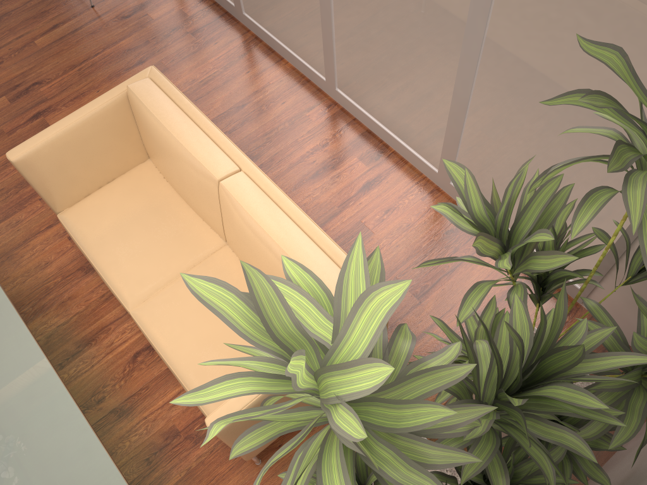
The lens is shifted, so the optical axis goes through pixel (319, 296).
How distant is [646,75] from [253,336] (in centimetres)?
171

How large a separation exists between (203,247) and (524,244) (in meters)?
1.70

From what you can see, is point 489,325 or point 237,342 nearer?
point 489,325

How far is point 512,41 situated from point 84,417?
233cm

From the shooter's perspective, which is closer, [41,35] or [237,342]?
[237,342]

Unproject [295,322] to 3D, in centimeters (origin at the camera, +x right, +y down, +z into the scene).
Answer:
(-4, 4, 97)

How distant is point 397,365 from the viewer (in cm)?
133

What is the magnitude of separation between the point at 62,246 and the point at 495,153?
2.54m

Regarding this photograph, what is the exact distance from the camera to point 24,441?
2.29 metres

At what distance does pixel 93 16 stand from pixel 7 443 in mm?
3429

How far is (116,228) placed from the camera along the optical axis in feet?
9.47

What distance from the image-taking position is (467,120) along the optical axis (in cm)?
276

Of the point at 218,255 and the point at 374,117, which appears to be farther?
the point at 374,117

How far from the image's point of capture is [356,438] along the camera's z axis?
781mm

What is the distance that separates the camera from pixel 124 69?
4.01 meters

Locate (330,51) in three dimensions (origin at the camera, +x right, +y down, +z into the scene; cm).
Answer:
(7, -148, 337)

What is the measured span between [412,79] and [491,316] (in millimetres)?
1448

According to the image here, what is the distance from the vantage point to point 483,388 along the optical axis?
1.79 meters

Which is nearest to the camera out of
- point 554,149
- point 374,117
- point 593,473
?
point 593,473

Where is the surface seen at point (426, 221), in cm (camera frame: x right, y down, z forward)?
(63, -44, 328)

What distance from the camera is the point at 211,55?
4.01 m

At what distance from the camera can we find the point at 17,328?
2525 mm

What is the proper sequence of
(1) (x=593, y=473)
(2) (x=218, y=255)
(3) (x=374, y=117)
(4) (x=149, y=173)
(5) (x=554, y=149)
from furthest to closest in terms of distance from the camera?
(3) (x=374, y=117)
(4) (x=149, y=173)
(2) (x=218, y=255)
(5) (x=554, y=149)
(1) (x=593, y=473)
